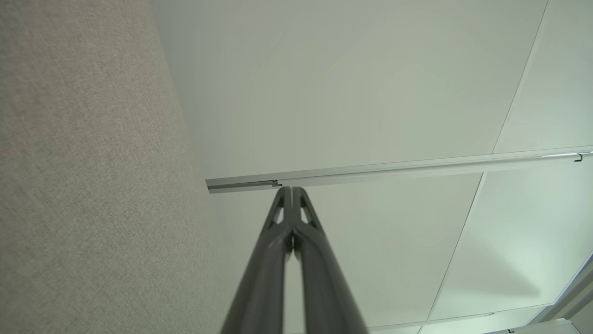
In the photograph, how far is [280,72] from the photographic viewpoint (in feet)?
1.81

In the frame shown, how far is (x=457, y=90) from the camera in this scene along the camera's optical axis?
0.58 meters

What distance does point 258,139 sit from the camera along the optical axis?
63.0 cm

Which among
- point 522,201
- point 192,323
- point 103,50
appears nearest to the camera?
point 103,50

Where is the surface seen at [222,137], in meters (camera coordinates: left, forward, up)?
(0.204, 0.622, 0.113)

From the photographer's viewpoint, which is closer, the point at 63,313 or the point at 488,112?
the point at 63,313

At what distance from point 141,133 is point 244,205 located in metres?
0.51

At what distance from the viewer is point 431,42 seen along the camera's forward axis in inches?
20.76

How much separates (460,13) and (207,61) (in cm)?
60.0

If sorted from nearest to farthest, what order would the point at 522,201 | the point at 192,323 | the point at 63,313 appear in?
1. the point at 63,313
2. the point at 192,323
3. the point at 522,201

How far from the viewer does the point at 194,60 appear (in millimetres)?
531

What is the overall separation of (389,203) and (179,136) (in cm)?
66.3

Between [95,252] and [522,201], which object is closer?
[95,252]

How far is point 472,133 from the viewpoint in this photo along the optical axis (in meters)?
0.65

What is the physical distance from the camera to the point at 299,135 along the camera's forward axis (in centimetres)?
63.0

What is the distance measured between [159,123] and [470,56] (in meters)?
0.70

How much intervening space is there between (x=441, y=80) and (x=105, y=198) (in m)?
0.71

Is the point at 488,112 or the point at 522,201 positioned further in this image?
the point at 522,201

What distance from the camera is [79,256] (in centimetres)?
15.5

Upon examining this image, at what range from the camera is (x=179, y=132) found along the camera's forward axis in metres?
0.34

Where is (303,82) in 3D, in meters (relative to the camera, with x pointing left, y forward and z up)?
(-0.018, 0.565, 0.238)

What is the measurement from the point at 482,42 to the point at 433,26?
0.14 m

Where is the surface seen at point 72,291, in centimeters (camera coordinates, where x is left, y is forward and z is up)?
(15.2, 14.6, -7.7)
